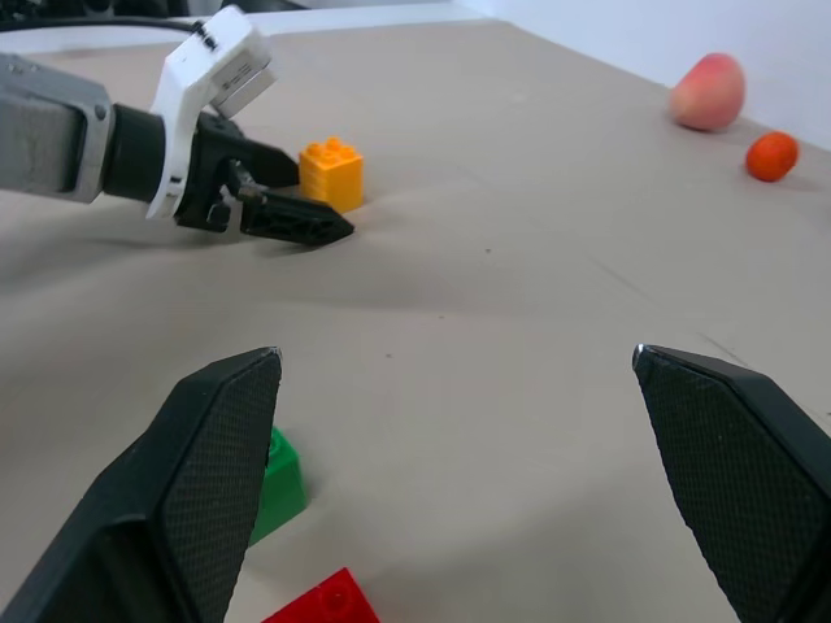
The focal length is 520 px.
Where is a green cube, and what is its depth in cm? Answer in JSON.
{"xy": [281, 496], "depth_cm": 17.6}
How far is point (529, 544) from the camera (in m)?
0.178
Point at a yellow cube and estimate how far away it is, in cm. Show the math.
Pixel: (330, 165)
Opposite edges: (300, 175), (361, 175)
Size in pixels = 361 - 300 = 61 px
True size ≈ 4.0 cm
Depth = focal length · true size / size in pixels = 520 · 4.0 / 61 = 34.1 cm
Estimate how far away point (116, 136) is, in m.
0.249
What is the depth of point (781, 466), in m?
0.063
